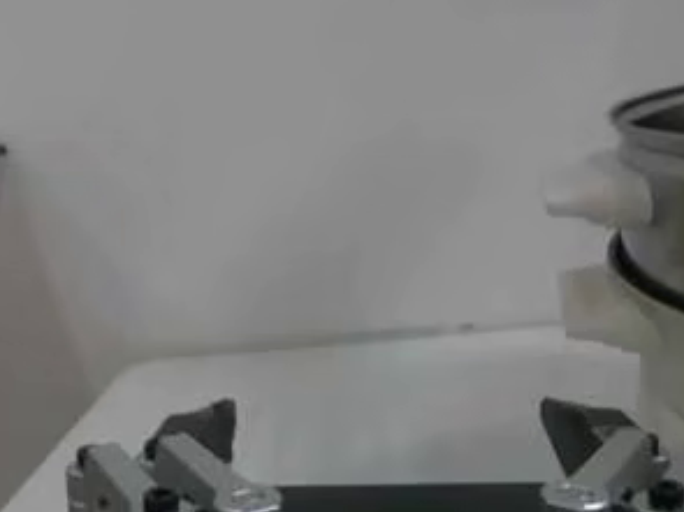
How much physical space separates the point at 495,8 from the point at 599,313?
353 mm

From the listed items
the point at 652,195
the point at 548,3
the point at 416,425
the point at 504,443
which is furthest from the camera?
the point at 548,3

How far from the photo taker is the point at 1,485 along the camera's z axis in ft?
2.660

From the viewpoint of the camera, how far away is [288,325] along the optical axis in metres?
0.724

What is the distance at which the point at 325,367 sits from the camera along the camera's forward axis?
0.665 m

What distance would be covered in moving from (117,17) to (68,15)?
0.045 metres

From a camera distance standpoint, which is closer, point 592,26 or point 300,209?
point 592,26

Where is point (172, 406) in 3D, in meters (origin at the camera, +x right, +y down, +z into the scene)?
(-0.139, 0.124, 0.633)

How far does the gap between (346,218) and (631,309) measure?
1.216 ft

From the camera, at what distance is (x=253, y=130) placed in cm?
67.9

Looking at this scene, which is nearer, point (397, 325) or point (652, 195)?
point (652, 195)

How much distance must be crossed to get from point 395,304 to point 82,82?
0.350 meters

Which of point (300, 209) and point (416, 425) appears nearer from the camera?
point (416, 425)

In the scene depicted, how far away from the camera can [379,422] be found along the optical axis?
564 mm

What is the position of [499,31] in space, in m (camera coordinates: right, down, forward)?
(0.132, -0.188, 0.630)

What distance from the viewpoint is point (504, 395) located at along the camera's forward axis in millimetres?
577

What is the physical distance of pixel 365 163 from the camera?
67.5 centimetres

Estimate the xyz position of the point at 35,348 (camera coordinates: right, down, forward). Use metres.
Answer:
(-0.305, 0.092, 0.764)

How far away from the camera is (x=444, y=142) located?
0.661 m

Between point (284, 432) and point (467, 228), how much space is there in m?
0.245

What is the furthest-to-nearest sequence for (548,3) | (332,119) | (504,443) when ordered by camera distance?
1. (332,119)
2. (548,3)
3. (504,443)

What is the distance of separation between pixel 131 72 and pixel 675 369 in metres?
0.529

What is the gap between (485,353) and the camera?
649 millimetres
